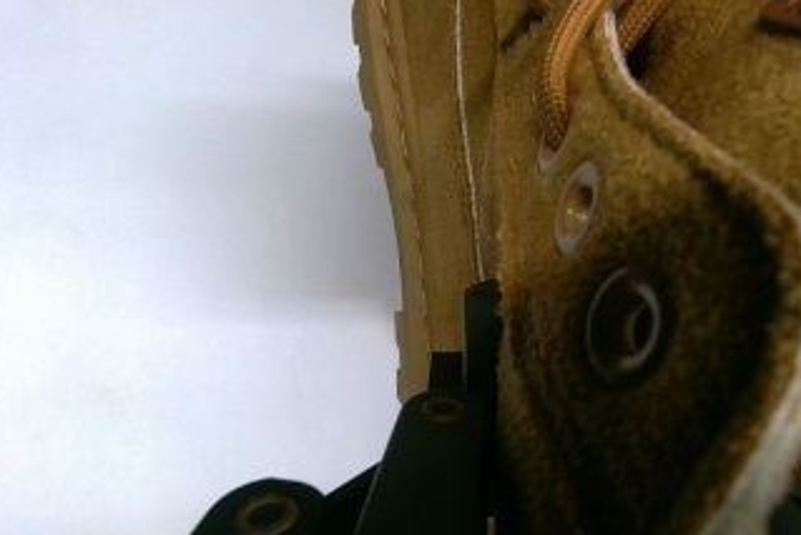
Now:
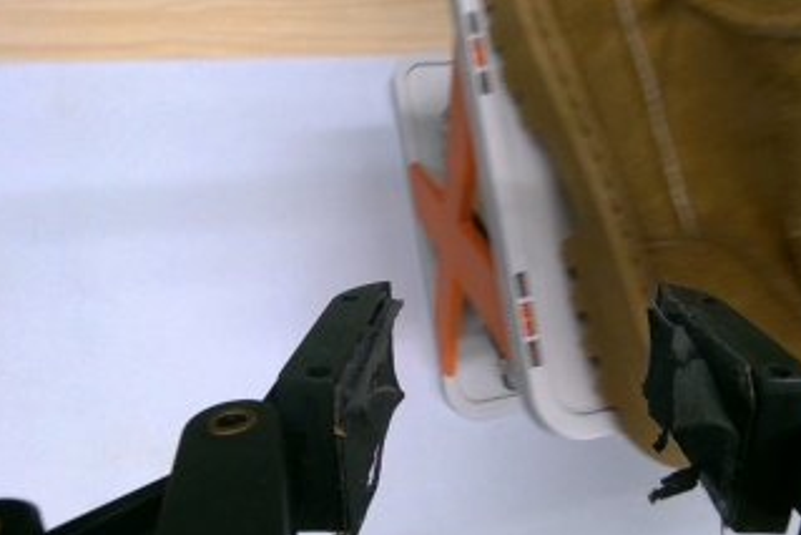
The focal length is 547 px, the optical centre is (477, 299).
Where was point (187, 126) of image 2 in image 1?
[176, 50]
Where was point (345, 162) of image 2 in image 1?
[343, 116]
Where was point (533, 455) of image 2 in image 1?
hidden
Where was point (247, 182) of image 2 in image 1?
[236, 123]
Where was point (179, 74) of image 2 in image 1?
out of view
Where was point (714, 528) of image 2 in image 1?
hidden
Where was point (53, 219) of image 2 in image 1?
[19, 132]
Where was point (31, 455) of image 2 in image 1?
out of view
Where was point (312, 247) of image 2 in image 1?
[297, 204]
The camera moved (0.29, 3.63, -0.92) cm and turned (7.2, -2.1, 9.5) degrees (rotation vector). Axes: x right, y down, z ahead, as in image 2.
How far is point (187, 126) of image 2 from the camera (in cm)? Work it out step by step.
Match in image 1: (176, 50)
Lens distortion: small
With the camera's turn undone = (176, 50) rotated by (-7.2, 2.1, -9.5) degrees = (184, 180)
Disparity in y = 180 - 126 = 54 px
Pixels from centre = 180 - 299 = -119 px
Depth = (focal length * move down - pixels from centre * move ahead) / disparity = (547 * 3.63 - (-119) * (-0.92)) / 54 = (1985.61 - 109.48) / 54 = 1876.13 / 54 = 34.7 cm
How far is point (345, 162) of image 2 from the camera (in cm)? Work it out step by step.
Match in image 1: (343, 116)
Lens distortion: small
With the camera's turn undone = (343, 116) rotated by (-7.2, 2.1, -9.5) degrees = (346, 212)
Disparity in y = 212 - 162 = 50 px
Pixels from centre = 212 - 299 = -87 px
Depth = (focal length * move down - pixels from centre * move ahead) / disparity = (547 * 3.63 - (-87) * (-0.92)) / 50 = (1985.61 - 80.04) / 50 = 1905.57 / 50 = 38.1 cm
